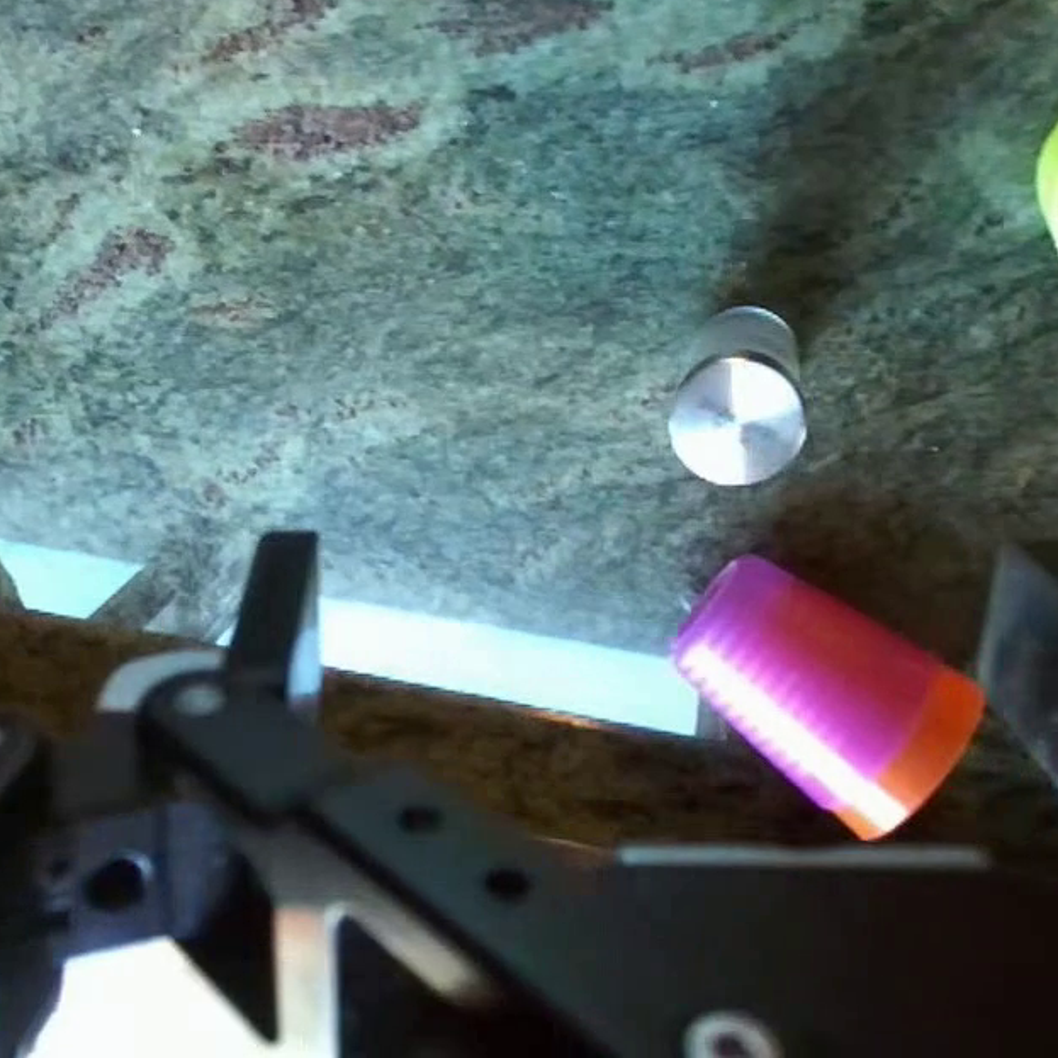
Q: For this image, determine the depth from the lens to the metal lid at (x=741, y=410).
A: 16.5in
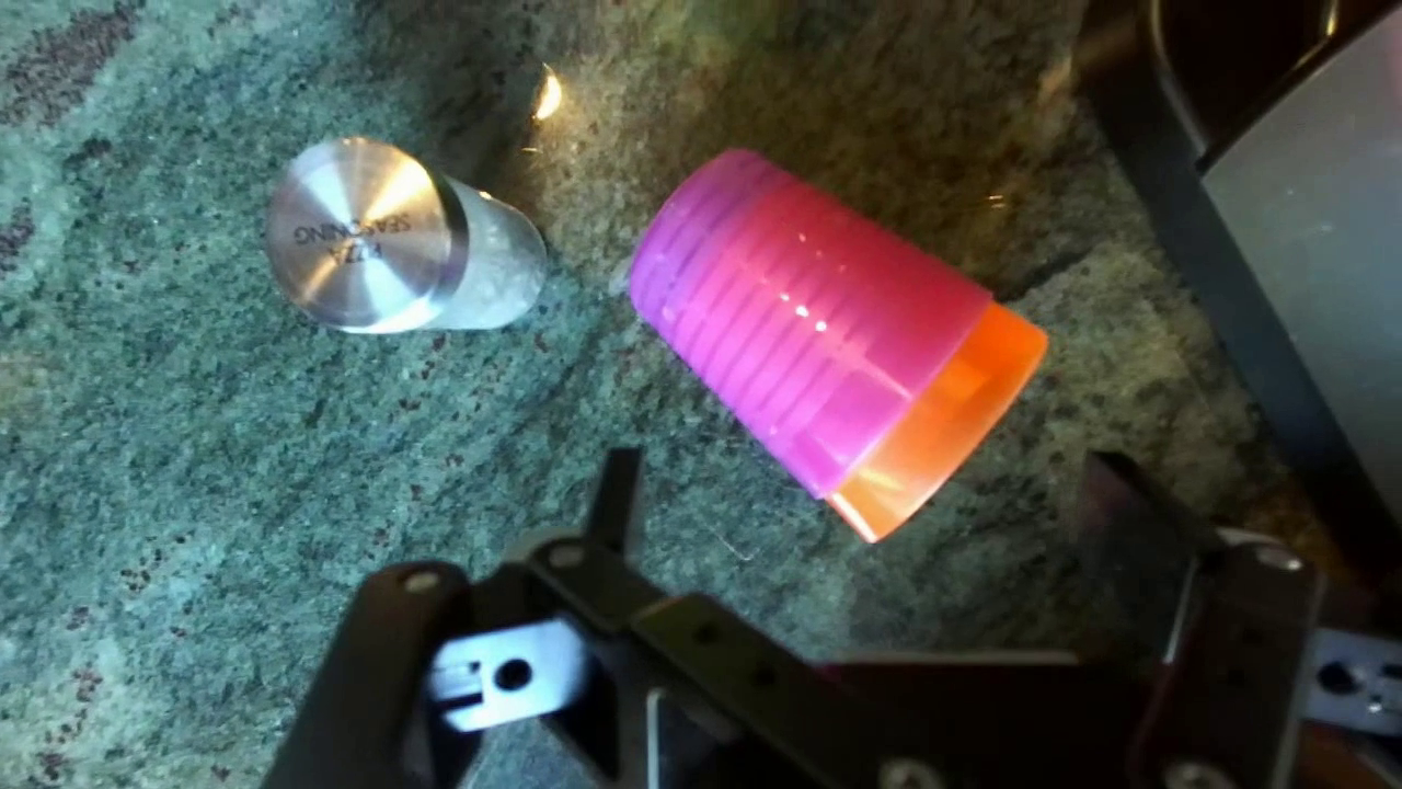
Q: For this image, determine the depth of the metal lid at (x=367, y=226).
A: 7.2in
